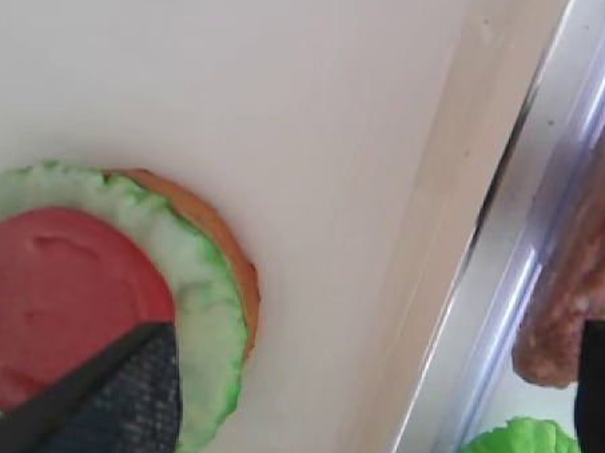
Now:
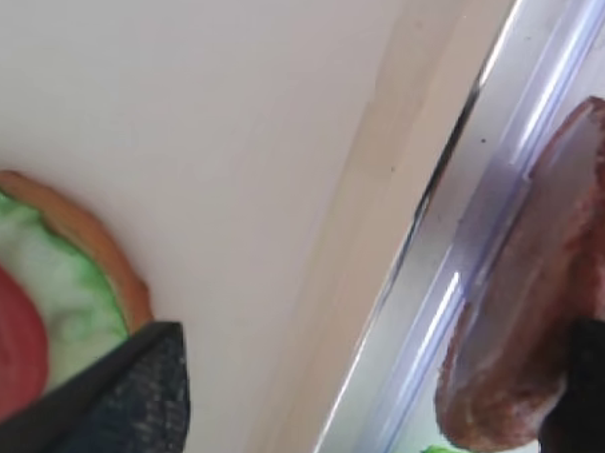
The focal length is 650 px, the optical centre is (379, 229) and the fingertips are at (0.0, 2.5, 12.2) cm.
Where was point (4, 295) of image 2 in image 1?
[140, 271]
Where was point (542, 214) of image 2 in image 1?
[598, 169]
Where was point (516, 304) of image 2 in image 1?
[569, 240]
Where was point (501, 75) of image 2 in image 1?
[563, 61]
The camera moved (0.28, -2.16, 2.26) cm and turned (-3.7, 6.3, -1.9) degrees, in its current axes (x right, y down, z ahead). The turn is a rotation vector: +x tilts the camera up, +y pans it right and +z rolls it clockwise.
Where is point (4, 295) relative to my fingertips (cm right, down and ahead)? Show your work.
Match in image 1: (140, 271)
Lens distortion: small
Without the rotation = (140, 271) rotated by (3.7, -6.3, 1.9) degrees = (55, 220)
Parallax in y = 220 - 295 = -75 px
Pixels from centre = 220 - 229 = -9 px
Depth = (focal length * move down - pixels from centre * move ahead) / parallax = (650 * (-2.16) - (-9) * 2.26) / (-75) = (-1404 - (-20.34)) / (-75) = -1383.66 / (-75) = 18.4 cm
Right of the camera = (x - centre x) * depth / focal length = (4 - 379) * 18.4 / 650 = -10.6 cm
Down from the camera = (y - centre y) * depth / focal length = (295 - 229) * 18.4 / 650 = 1.9 cm
From the fingertips = (right, down, depth) - fingertips = (-10.6, 1.9, 18.4) - (0.0, 2.5, 12.2) = (-10.6, -0.6, 6.2) cm
Would the fingertips close on that exact spot? no
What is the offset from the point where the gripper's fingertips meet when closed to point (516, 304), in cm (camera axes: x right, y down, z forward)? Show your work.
Match in image 1: (569, 240)
Lens distortion: small
Without the rotation = (569, 240) rotated by (3.7, -6.3, 1.9) degrees = (494, 203)
Parallax in y = 203 - 304 = -101 px
Pixels from centre = 203 - 229 = -26 px
Depth = (focal length * move down - pixels from centre * move ahead) / parallax = (650 * (-2.16) - (-26) * 2.26) / (-101) = (-1404 - (-58.76)) / (-101) = -1345.24 / (-101) = 13.3 cm
Right of the camera = (x - centre x) * depth / focal length = (516 - 379) * 13.3 / 650 = 2.8 cm
Down from the camera = (y - centre y) * depth / focal length = (304 - 229) * 13.3 / 650 = 1.5 cm
From the fingertips = (right, down, depth) - fingertips = (2.8, 1.5, 13.3) - (0.0, 2.5, 12.2) = (2.8, -1.0, 1.1) cm
Would the fingertips close on that exact spot? maybe
